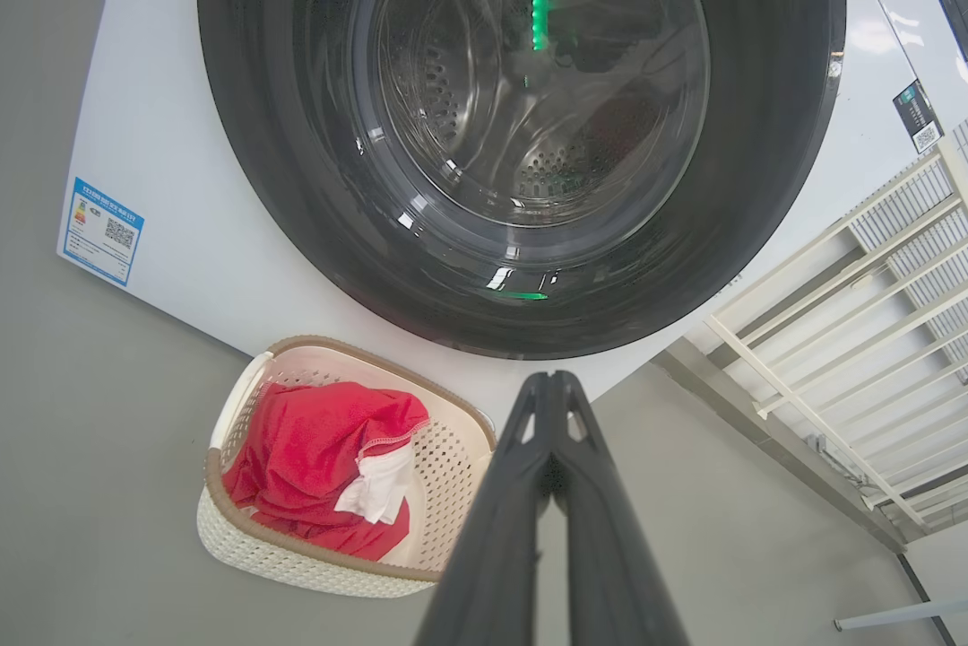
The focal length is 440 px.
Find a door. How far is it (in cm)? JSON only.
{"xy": [738, 225], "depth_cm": 39.3}
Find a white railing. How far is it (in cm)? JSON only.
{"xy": [911, 322], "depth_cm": 149.9}
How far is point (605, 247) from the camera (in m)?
0.437
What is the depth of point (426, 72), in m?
0.394
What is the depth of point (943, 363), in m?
1.617
